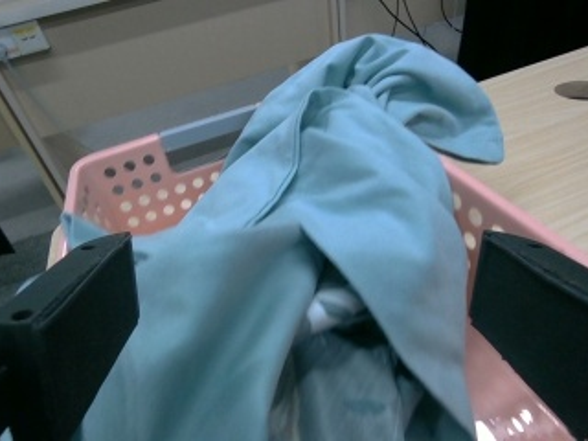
### Q: distance between point (94,329) and point (333,133) (centimeters)?
17.5 cm

### depth check: point (94,329) vs point (533,408), which is farther
point (533,408)

### Point (440,269) — depth (centimeters)?
17.8 cm

### How much depth separates point (276,278) from point (447,305) (centimeters)?
2.8 cm

